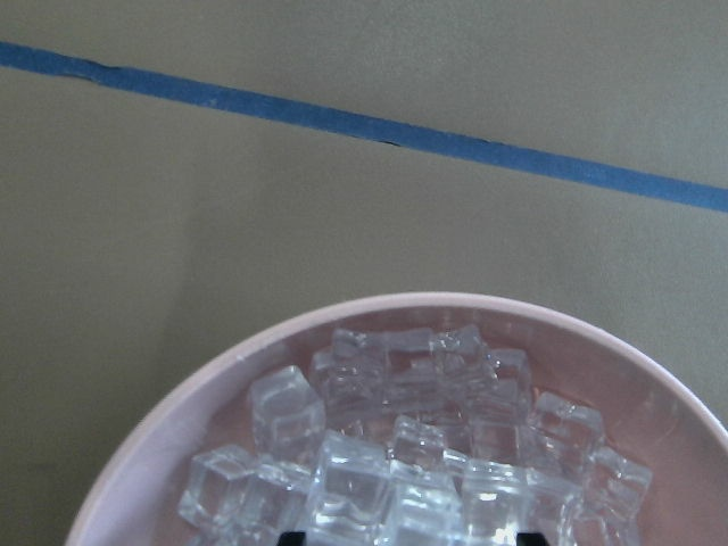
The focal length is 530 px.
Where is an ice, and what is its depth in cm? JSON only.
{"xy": [289, 415], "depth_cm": 18.9}
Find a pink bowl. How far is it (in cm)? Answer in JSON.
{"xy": [658, 423], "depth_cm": 15.9}
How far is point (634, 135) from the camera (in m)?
0.233
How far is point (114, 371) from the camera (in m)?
0.229
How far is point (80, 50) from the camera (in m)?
0.221
